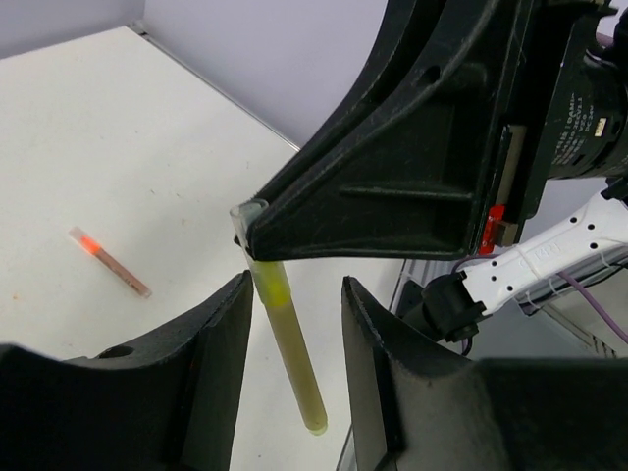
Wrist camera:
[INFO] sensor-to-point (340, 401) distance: 504 millimeters
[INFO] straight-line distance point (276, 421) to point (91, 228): 327 millimeters
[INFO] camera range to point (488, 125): 126 millimeters
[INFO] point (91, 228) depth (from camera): 476 millimeters
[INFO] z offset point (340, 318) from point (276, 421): 131 millimeters
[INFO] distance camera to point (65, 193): 485 millimeters
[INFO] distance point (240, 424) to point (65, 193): 359 millimeters
